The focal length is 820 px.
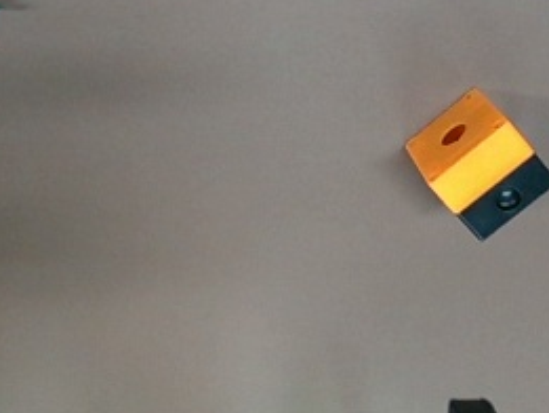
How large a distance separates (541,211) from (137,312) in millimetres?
350

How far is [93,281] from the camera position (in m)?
0.68

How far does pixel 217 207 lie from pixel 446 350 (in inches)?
9.89

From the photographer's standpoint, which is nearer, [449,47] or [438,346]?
[449,47]

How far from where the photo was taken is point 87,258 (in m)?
0.67

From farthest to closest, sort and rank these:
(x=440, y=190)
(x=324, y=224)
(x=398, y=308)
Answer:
1. (x=398, y=308)
2. (x=324, y=224)
3. (x=440, y=190)

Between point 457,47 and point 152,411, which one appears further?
point 152,411

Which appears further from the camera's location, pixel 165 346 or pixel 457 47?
pixel 165 346

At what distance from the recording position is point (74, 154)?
0.63 meters

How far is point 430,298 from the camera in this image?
2.357 ft

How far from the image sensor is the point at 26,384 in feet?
2.37

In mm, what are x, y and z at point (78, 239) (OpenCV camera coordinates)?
(-158, 25, 662)

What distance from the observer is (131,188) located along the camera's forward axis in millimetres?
646

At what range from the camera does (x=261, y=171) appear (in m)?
0.65

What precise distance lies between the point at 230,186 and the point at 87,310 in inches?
6.48

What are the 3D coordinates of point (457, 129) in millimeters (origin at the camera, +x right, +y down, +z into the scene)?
(136, -58, 606)

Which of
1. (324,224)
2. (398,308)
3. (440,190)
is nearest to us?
(440,190)

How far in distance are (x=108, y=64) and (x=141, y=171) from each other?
0.09m

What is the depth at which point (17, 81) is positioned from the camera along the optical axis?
59.7cm

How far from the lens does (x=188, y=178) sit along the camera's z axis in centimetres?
64.6

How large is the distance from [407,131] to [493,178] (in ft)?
0.29

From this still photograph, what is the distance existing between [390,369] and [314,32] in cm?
32.1

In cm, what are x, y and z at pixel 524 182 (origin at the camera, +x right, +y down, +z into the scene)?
(17.9, -1.8, 58.5)
